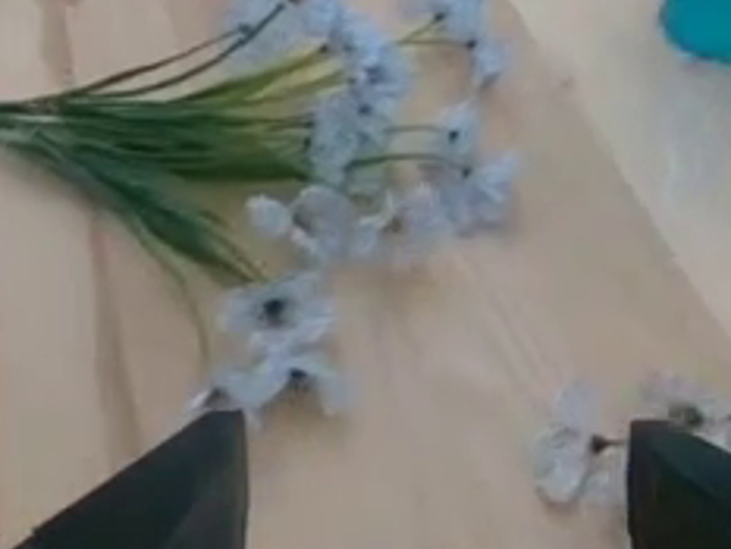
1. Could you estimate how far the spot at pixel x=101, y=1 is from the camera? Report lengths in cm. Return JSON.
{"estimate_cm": 46.8}
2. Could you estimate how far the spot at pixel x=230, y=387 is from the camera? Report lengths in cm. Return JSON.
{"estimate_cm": 30.2}
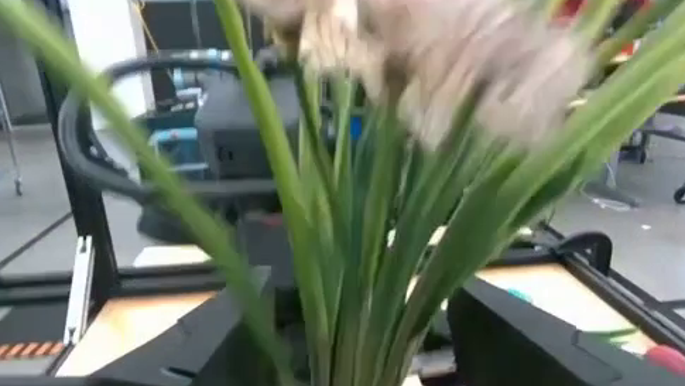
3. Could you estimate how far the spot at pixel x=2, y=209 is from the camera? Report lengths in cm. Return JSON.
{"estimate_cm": 370.2}
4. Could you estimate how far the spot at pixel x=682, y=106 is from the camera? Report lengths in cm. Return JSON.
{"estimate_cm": 323.9}
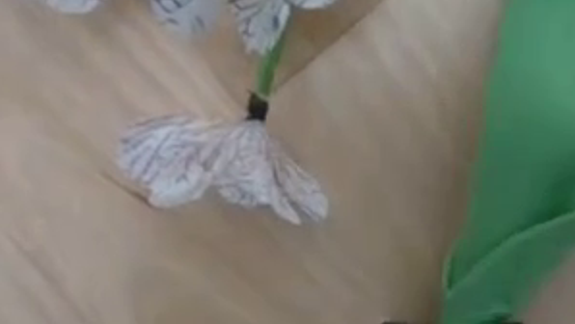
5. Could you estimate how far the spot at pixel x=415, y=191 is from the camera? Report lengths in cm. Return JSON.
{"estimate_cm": 9.7}
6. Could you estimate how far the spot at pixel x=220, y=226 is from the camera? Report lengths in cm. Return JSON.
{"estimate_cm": 10.3}
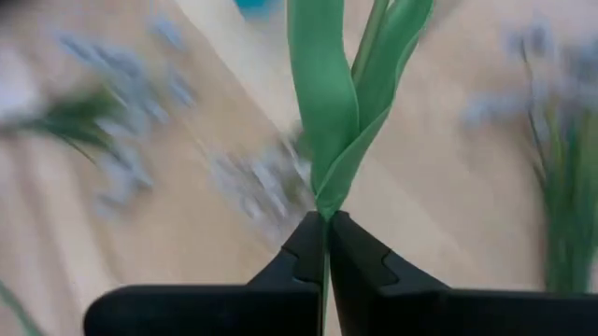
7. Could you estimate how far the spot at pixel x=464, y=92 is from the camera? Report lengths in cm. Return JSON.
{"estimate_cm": 24.8}
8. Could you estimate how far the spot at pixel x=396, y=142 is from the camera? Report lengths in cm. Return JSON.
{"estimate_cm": 24.7}
